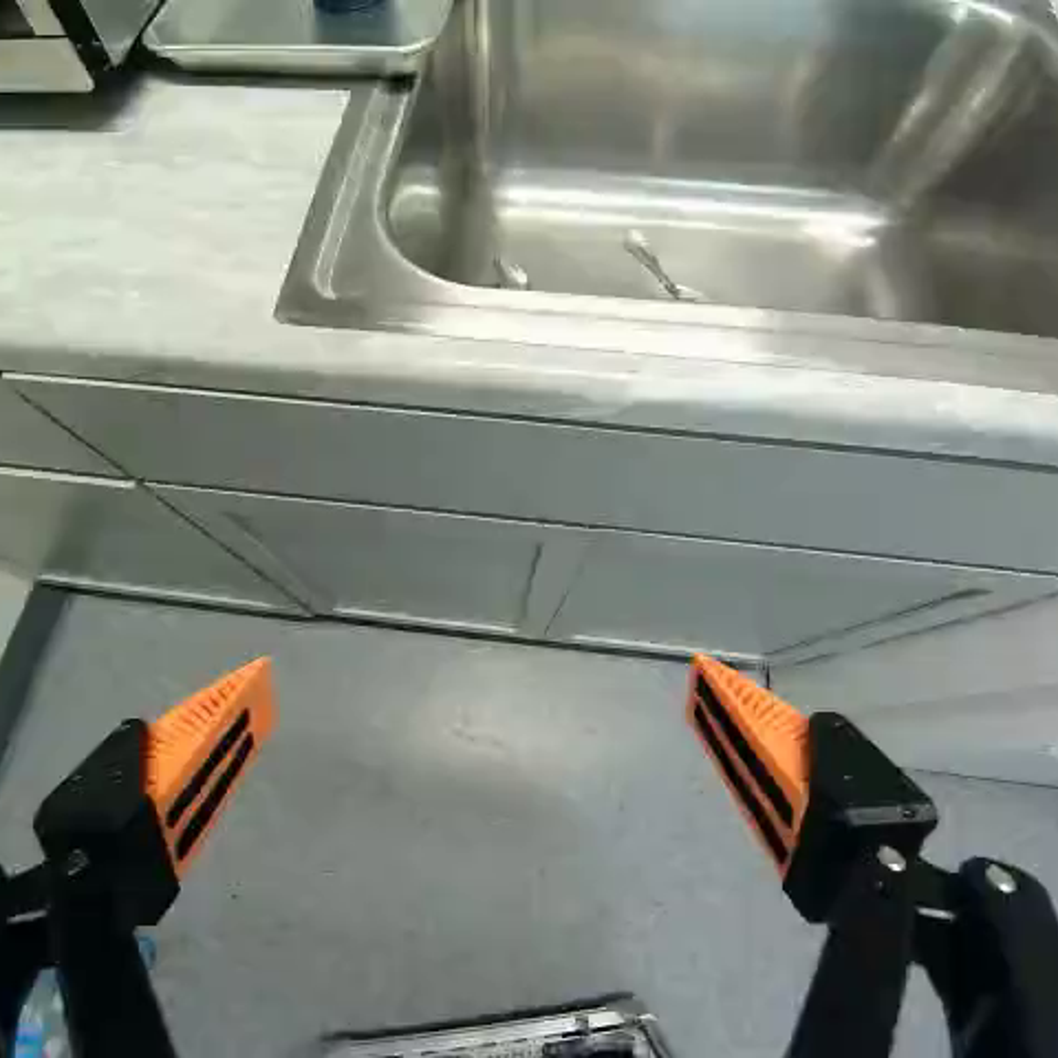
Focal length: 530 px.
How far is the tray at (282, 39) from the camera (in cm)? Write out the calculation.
Actual span: about 22.5 cm
Edge pixels: (142, 39), (433, 39)
Span in pixels = 433 - 142 = 291 px
Distance = focal length * actual span / span in pixels = 530 * 22.5 / 291 = 41.0 cm
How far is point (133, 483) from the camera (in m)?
0.509
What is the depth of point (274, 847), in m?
0.953
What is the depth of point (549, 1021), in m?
0.857
